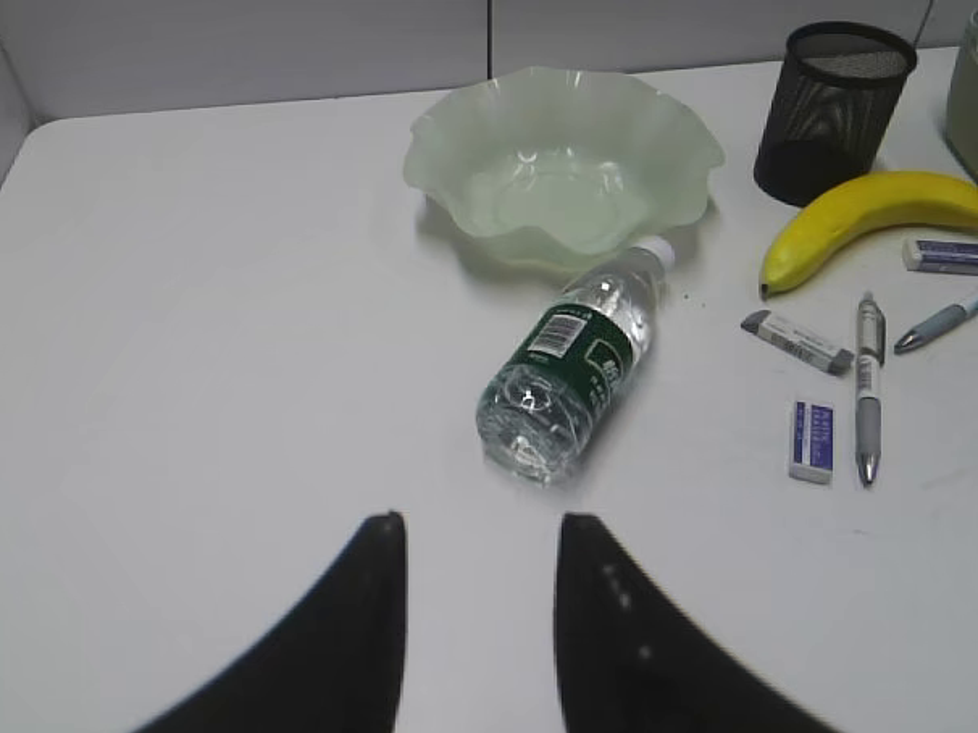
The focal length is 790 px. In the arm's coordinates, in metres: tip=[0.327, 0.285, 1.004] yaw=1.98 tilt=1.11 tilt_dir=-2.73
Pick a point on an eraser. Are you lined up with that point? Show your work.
Eraser: at (810, 464)
Spot straight below the gripper: below the picture
Gap right in the picture ≈ 0.174 m
Gap up in the picture ≈ 0.185 m
Picture right, in the arm's axes = (cos(yaw), sin(yaw)) = (cos(1.98), sin(1.98)) = (-0.398, 0.917)
Picture up, in the arm's axes = (-sin(yaw), cos(yaw)) = (-0.917, -0.398)
Move = gap right * picture right + gap up * picture up = 0.174 * (-0.398, 0.917) + 0.185 * (-0.917, -0.398) = (-0.239, 0.086) m
Target = tip + move = (0.327, 0.285) + (-0.239, 0.086) = (0.088, 0.371) m
Distance to move = sqrt((-0.239)^2 + 0.086^2) = 0.254 m
Lined up (within 0.02 m)? 0.254 >= 0.02, so no
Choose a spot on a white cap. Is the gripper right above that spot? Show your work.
White cap: at (657, 246)
Spot straight below the gripper: below the picture
Gap right in the picture ≈ 0.112 m
Gap up in the picture ≈ 0.323 m
Picture right, in the arm's axes = (cos(yaw), sin(yaw)) = (cos(1.98), sin(1.98)) = (-0.398, 0.917)
Picture up, in the arm's axes = (-sin(yaw), cos(yaw)) = (-0.917, -0.398)
Move = gap right * picture right + gap up * picture up = 0.112 * (-0.398, 0.917) + 0.323 * (-0.917, -0.398) = (-0.341, -0.026) m
Target = tip + move = (0.327, 0.285) + (-0.341, -0.026) = (-0.014, 0.259) m
Distance to move = sqrt((-0.341)^2 + (-0.026)^2) = 0.342 m
Lined up (within 0.02 m)? 0.342 >= 0.02, so no
